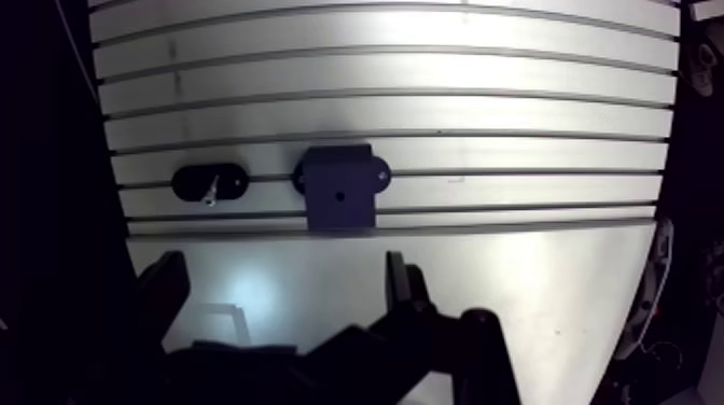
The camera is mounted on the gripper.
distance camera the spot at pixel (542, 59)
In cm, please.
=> It's 43.7 cm away.
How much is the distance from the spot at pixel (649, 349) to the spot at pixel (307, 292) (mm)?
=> Roughly 2320 mm in a straight line.
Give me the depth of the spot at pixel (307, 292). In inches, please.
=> It's 22.1 in away.
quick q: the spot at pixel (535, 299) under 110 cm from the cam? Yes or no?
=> yes
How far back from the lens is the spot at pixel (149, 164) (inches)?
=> It's 19.5 in away.
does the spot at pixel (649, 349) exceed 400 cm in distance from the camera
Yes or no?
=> no
